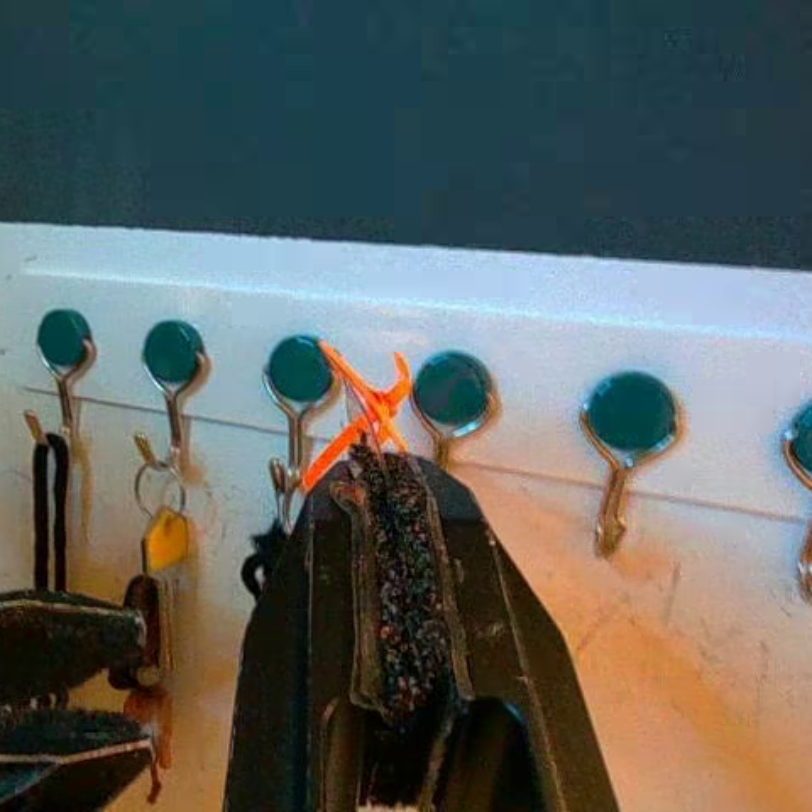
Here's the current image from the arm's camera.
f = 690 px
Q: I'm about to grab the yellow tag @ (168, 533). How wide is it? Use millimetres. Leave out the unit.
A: 12
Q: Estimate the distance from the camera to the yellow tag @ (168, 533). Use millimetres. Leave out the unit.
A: 191
